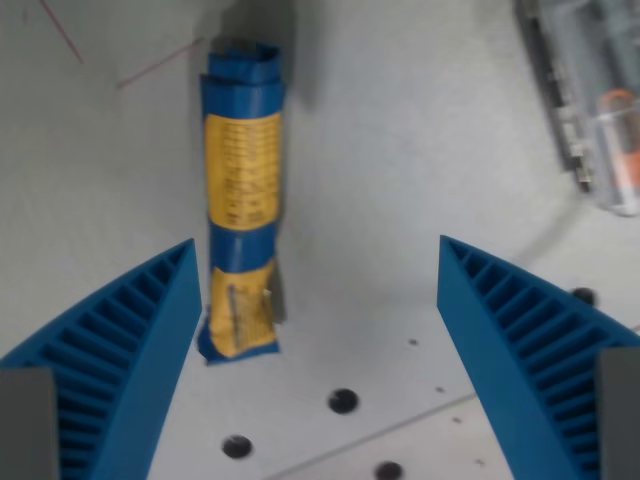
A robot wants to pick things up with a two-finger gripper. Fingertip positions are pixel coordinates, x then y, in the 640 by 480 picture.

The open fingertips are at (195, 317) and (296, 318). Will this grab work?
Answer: No

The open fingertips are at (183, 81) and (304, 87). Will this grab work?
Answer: No

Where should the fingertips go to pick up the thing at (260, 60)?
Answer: [[190, 208], [300, 212]]

